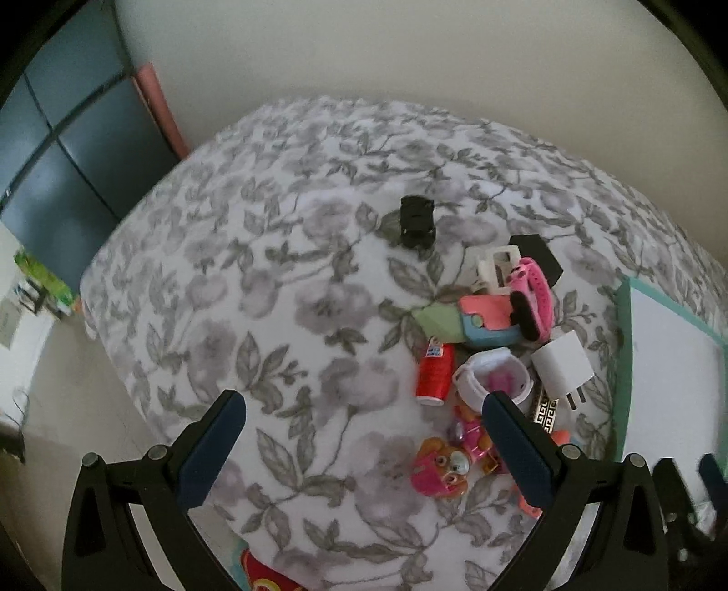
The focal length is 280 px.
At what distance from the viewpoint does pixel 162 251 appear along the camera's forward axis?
1.106ft

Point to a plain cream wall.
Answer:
[364, 50]

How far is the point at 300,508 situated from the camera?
0.577 ft

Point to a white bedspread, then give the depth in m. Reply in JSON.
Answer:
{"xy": [282, 291], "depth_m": 0.270}

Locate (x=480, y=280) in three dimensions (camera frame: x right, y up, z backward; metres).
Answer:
(0.103, 0.029, -0.231)

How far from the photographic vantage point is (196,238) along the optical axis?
33.4 centimetres

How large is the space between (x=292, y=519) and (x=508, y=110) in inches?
26.71

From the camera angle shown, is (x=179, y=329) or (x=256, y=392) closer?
(x=256, y=392)

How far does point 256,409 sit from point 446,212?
280 mm

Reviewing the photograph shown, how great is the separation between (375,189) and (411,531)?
34.4cm

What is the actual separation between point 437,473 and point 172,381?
10.38 inches

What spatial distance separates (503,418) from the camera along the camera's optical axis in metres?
0.089

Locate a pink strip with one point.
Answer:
[159,109]

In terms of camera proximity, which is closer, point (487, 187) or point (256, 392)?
point (256, 392)

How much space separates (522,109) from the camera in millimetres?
360

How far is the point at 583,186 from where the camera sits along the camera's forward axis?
30.0cm

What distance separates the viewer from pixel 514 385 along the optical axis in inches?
7.62

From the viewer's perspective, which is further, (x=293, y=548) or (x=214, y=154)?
(x=214, y=154)

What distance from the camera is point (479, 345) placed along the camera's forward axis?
20.4 centimetres

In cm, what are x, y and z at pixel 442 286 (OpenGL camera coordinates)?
(7.4, 2.4, -25.1)
